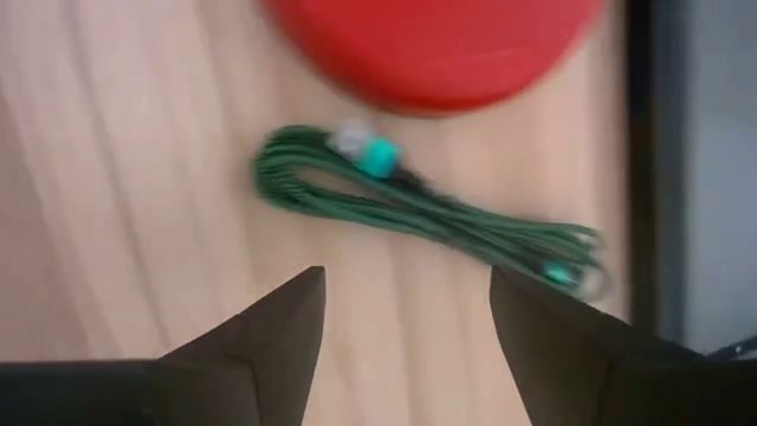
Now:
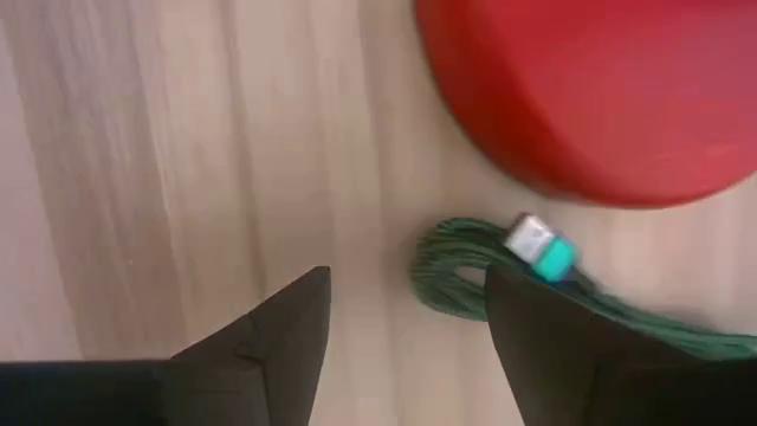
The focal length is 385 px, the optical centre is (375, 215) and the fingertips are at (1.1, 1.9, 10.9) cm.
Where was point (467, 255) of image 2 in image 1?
[294, 154]
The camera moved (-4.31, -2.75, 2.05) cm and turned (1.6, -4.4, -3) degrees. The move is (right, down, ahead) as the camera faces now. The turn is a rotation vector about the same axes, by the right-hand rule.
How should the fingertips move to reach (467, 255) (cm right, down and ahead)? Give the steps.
In image 1: (294, 154)
Lens distortion: small
With the camera's turn undone = (294, 154) rotated by (-1.6, 4.4, 3) degrees = (328, 162)
Shift in x = 328 - 467 = -139 px
Pixels from centre = 328 - 375 = -47 px
Depth = (focal length × move right - pixels from centre × move ahead) / shift = (385 × (-4.31) - (-47) × 2.05) / (-139) = (-1659.35 - (-96.35)) / (-139) = -1563 / (-139) = 11.2 cm
Right of the camera = (x - centre x) × depth / focal length = (467 - 375) × 11.2 / 385 = 2.7 cm
Down from the camera = (y - centre y) × depth / focal length = (255 - 215) × 11.2 / 385 = 1.2 cm
From the fingertips = (right, down, depth) - fingertips = (2.7, 1.2, 11.2) - (1.1, 1.9, 10.9) = (1.6, -0.7, 0.3) cm
Between the fingers? maybe
